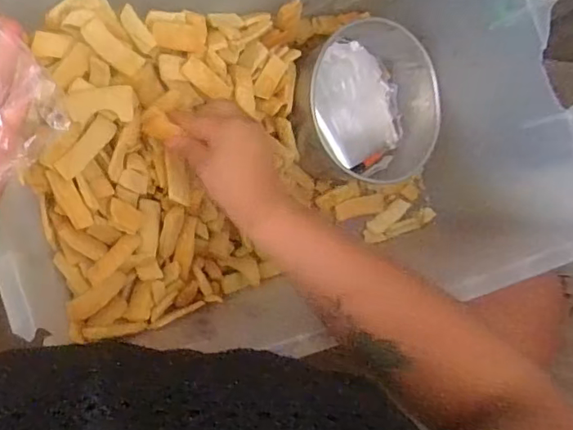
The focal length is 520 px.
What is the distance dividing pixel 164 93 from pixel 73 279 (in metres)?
0.183

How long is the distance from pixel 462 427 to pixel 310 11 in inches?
16.67

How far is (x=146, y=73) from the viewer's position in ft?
1.426

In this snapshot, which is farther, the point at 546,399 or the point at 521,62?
the point at 521,62

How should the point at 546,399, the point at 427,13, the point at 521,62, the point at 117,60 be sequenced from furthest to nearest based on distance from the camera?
the point at 427,13 → the point at 521,62 → the point at 117,60 → the point at 546,399

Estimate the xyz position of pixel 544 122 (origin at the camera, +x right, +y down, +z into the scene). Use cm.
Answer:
(21.8, -8.3, 50.1)

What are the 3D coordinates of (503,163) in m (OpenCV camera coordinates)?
(0.206, -0.053, 0.560)

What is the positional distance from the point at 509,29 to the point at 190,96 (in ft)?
0.938

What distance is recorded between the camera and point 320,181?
609 mm

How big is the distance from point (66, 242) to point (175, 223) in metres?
0.097

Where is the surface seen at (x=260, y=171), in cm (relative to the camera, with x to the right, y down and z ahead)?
(-2.2, -3.4, 39.3)

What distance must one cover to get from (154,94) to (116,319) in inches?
8.00

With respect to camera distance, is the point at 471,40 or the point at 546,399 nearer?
the point at 546,399

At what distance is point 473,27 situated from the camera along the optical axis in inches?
20.68

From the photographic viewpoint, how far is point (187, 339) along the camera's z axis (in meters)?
0.412

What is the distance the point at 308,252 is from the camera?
14.47 inches

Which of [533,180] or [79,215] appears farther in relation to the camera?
[533,180]

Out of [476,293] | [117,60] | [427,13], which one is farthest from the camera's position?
[427,13]

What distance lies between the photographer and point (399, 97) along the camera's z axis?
61.4 cm

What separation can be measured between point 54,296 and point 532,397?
349 millimetres

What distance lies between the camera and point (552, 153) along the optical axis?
0.503m

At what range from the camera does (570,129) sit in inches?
19.00

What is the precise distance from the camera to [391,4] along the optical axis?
57.4cm
